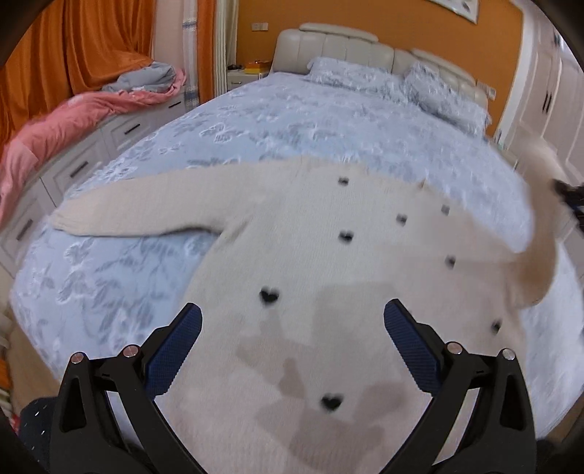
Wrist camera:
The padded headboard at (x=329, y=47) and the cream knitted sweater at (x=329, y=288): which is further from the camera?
the padded headboard
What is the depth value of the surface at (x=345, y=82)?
112.4 cm
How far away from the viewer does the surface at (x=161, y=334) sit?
7.4 cm
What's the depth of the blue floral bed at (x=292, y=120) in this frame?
61.2 cm
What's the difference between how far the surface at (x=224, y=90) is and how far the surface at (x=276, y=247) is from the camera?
127.2 cm
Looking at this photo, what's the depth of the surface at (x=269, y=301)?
23.0 cm
